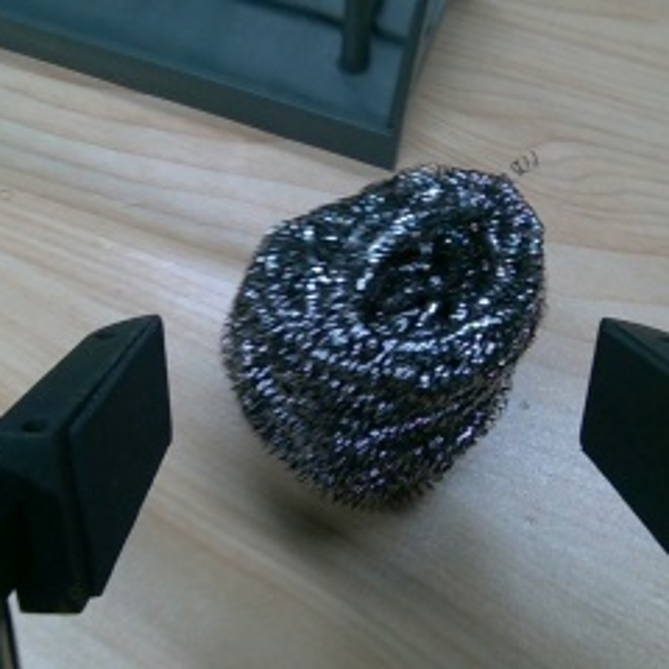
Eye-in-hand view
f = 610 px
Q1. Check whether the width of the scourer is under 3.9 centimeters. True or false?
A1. False

